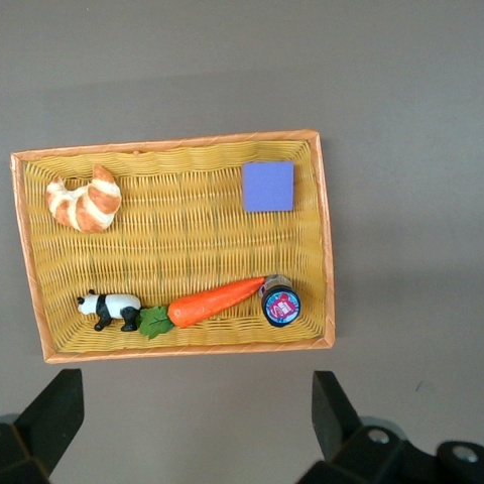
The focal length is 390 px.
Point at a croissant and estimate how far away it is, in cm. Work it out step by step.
Position in the image: (88, 209)
Edge pixels: (51, 212), (119, 192)
Apparent span = sqrt((119 - 51)**2 + (212 - 192)**2) = 71 px
True span ~ 9.4 cm
Distance = focal length * true span / apparent span = 390 * 9.4 / 71 = 51.6 cm
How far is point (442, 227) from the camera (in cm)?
55.7
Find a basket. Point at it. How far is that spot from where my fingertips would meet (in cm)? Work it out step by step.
Where the fingertips would meet: pixel (197, 394), depth ~ 16.4 cm
Basket: pixel (182, 237), depth ~ 55.9 cm
Ahead = object depth - fingertip depth = 55.9 - 16.4 = 39.5 cm
Right of the fingertips ~ -4.7 cm
Down from the fingertips ~ -7.5 cm
Distance = sqrt(ahead**2 + right**2 + down**2) = sqrt(39.5**2 + (-4.7)**2 + (-7.5)**2) = 40.5 cm
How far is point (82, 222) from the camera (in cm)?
51.3
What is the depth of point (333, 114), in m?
0.540
